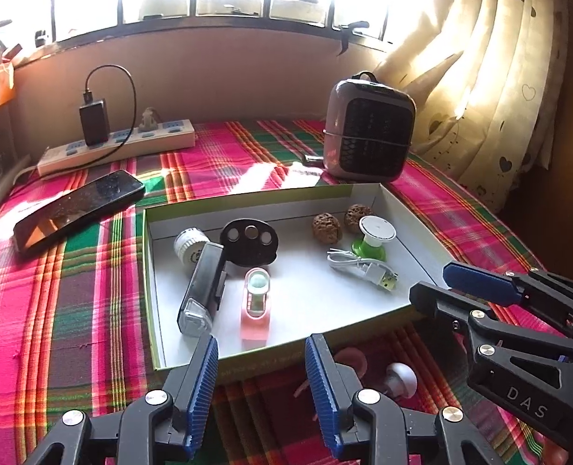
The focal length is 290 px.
[request] Pixel 206,303 — depth, in cm?
[reply] 16 cm
[request] What's the depth to pixel 292,388, in cm?
[reply] 15 cm
[request] what is distance of pixel 449,279 to the camera
Use cm.
[reply] 17 cm
[request] how far between pixel 206,303 and pixel 116,192
Use cm.
[reply] 20 cm
[request] For this photo, is pixel 392,387 or pixel 385,66 closer to the camera?
[reply] pixel 392,387
[request] Report the depth value at pixel 116,192. Use cm.
[reply] 27 cm
